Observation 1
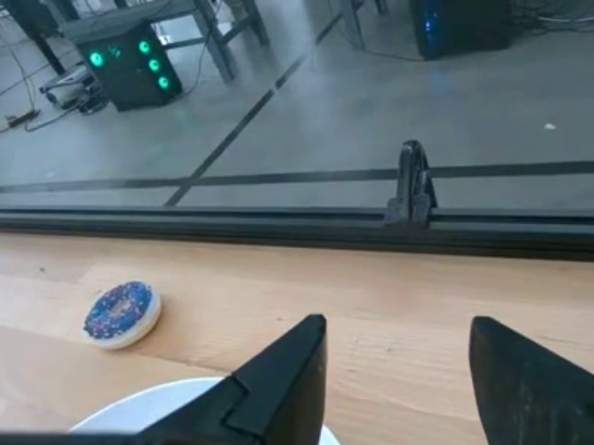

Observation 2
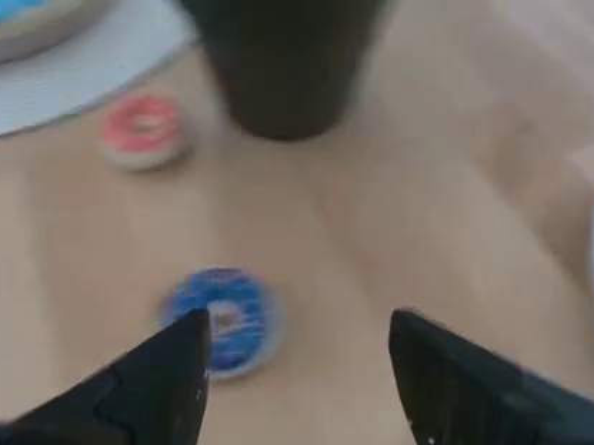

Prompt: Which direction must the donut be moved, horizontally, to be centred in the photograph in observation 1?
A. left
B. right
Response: B.

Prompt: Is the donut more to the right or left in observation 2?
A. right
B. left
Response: B.

